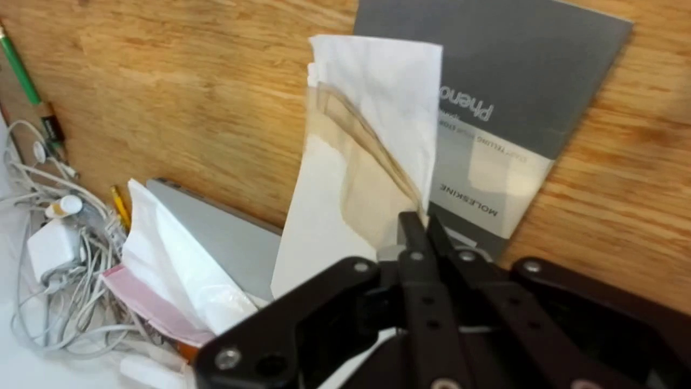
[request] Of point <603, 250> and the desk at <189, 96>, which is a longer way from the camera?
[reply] the desk at <189, 96>
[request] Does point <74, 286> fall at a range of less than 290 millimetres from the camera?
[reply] nope
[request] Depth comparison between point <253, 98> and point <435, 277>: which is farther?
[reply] point <253, 98>
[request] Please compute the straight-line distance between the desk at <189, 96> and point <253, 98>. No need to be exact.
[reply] 74 millimetres
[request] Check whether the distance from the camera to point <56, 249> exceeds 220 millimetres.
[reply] yep
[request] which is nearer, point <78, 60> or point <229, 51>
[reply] point <229, 51>
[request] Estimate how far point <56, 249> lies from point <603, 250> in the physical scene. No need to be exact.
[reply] 612 millimetres
